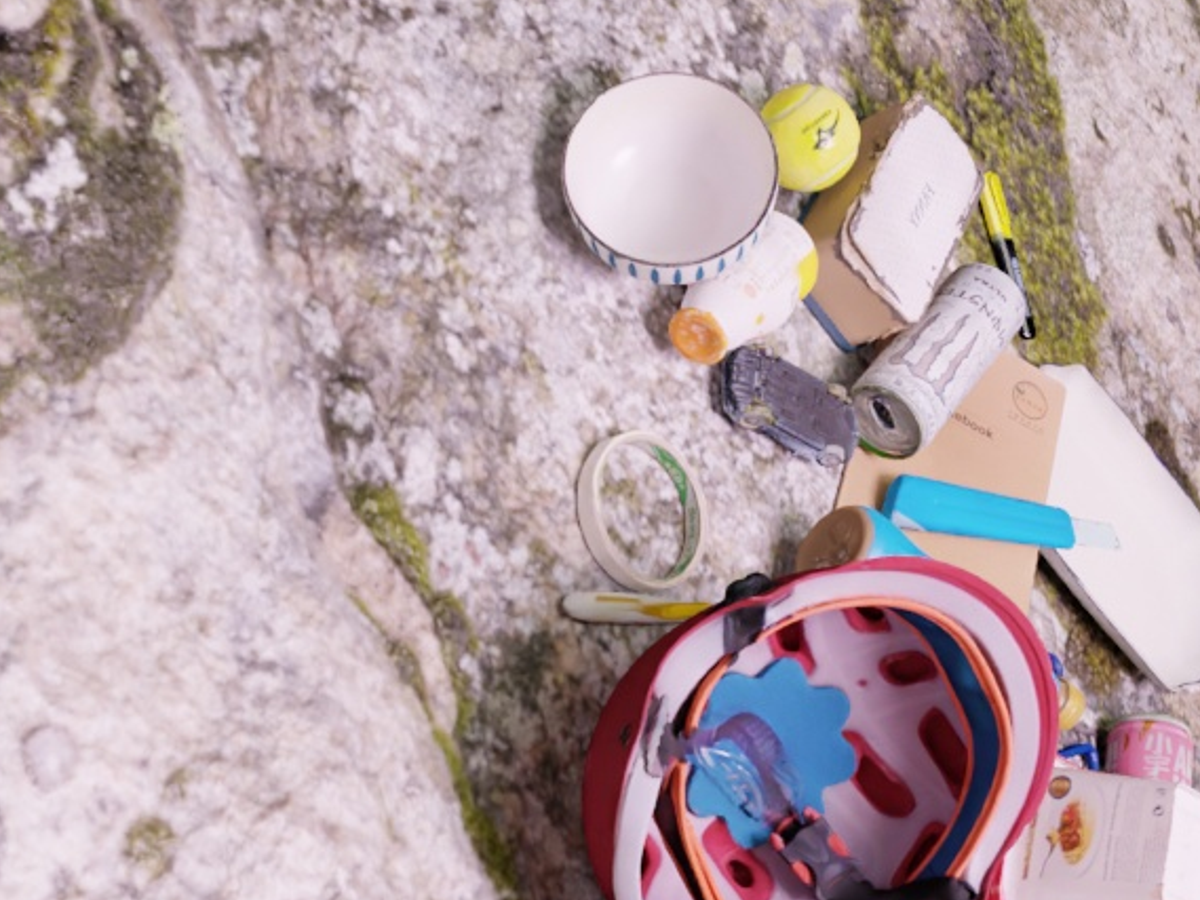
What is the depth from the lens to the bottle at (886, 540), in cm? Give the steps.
Edge pixels: (809, 531), (1085, 701)
True span across the view ≈ 19.0 cm
Span in the image = √((1085 - 809)² + (701 - 531)²) = 324 px
Focal length ≈ 1940 px
Depth = focal length × true span / span in the image = 1940 × 19.0 / 324 = 113.8 cm
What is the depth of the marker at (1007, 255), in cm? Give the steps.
Edge pixels: (984, 171), (1027, 340)
True span across the view ≈ 12.4 cm
Span in the image = √((1027 - 984)² + (340 - 171)²) = 174 px
Depth = focal length × true span / span in the image = 1940 × 12.4 / 174 = 138.3 cm
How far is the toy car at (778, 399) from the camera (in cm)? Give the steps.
Edge pixels: (717, 373), (858, 440)
True span across the view ≈ 9.1 cm
Span in the image = √((858 - 717)² + (440 - 373)²) = 156 px
Depth = focal length × true span / span in the image = 1940 × 9.1 / 156 = 113.2 cm
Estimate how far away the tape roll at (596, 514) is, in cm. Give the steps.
Edge pixels: (637, 430), (639, 593)
True span across the view ≈ 8.6 cm
Span in the image = √((639 - 637)² + (593 - 430)²) = 163 px
Depth = focal length × true span / span in the image = 1940 × 8.6 / 163 = 102.4 cm
